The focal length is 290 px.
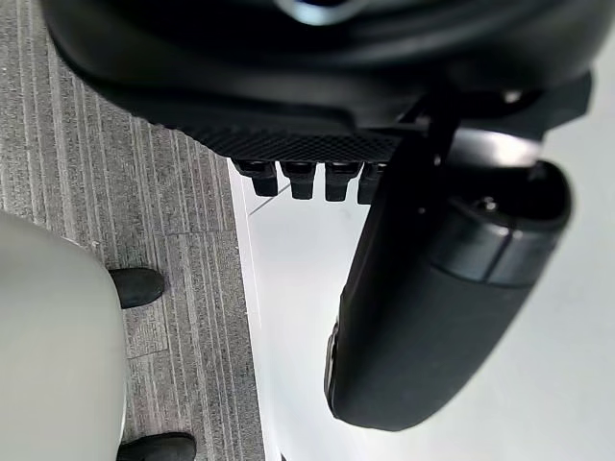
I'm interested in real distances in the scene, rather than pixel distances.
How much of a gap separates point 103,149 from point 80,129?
0.155 ft

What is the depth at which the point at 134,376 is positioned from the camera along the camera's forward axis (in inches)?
20.30

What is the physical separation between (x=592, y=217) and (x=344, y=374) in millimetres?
109

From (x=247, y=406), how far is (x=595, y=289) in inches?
25.02

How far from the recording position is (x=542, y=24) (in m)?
0.036

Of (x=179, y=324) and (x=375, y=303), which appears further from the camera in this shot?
(x=179, y=324)

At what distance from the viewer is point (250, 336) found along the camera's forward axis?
608mm

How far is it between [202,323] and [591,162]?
1.975 feet

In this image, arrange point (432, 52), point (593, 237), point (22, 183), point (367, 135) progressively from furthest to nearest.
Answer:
point (22, 183)
point (593, 237)
point (367, 135)
point (432, 52)

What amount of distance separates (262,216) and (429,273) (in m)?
0.419

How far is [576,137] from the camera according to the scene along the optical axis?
108mm

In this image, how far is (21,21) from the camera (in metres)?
0.478

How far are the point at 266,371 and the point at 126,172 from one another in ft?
1.471

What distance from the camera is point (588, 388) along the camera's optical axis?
111 millimetres

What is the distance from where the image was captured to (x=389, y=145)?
2.88 inches

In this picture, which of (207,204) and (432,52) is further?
(207,204)

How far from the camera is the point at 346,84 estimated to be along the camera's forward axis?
43 mm

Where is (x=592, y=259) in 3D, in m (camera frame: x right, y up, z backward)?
(0.101, -0.005, -0.107)

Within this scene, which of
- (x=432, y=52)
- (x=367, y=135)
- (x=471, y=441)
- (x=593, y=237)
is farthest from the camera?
(x=471, y=441)

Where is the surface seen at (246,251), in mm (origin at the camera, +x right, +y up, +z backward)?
(-145, -12, -558)

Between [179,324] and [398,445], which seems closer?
[398,445]

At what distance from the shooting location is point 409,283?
0.160ft

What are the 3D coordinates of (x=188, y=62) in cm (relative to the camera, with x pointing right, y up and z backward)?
(-1.9, 2.5, -4.0)
